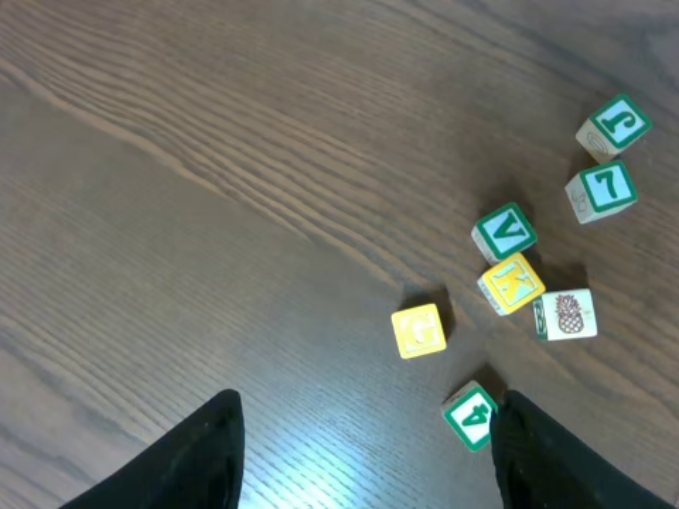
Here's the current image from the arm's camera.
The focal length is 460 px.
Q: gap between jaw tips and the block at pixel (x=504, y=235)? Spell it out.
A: two hundred twenty-nine millimetres
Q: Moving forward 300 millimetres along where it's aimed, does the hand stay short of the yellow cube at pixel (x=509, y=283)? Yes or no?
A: no
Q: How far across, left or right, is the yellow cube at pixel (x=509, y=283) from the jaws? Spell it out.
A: right by ninety-four millimetres
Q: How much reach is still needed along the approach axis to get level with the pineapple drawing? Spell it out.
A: one hundred seventy-four millimetres
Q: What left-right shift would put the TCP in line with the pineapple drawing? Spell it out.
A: right by one hundred twenty-seven millimetres
